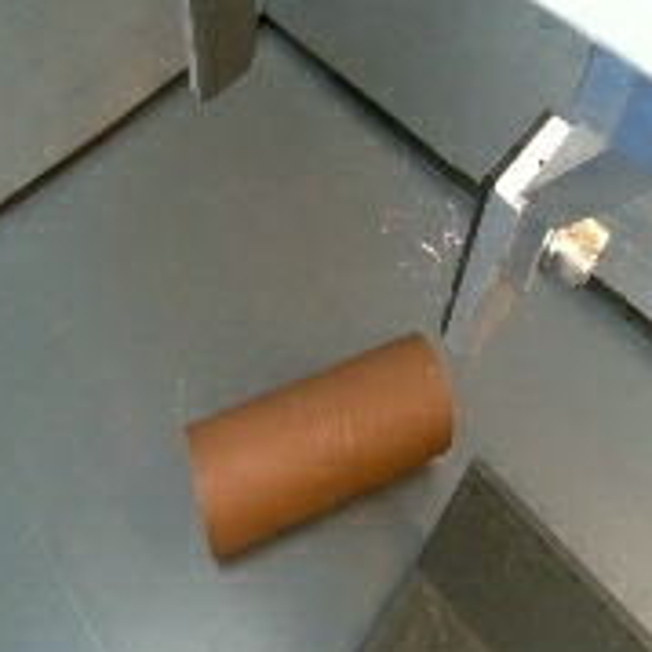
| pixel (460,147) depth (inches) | 12.6 |
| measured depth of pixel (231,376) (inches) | 10.5 |
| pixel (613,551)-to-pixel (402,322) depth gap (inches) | 1.8 |
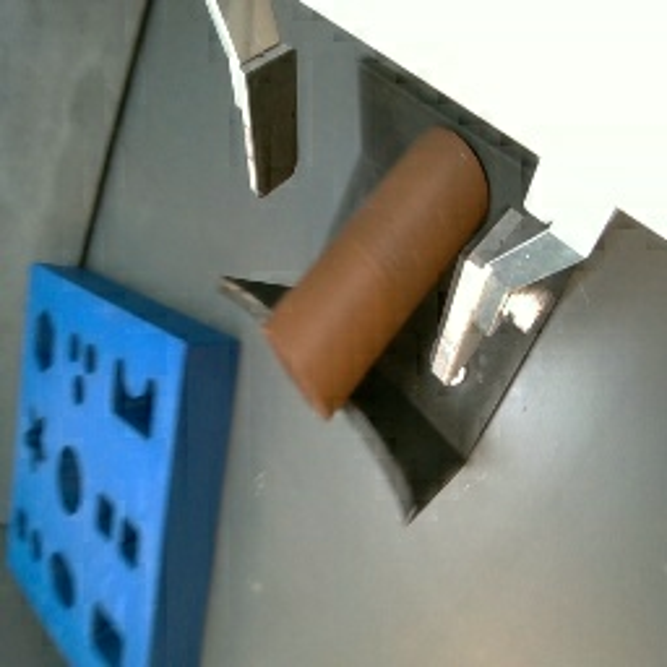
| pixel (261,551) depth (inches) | 11.2 |
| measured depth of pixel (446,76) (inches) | 3.0 |
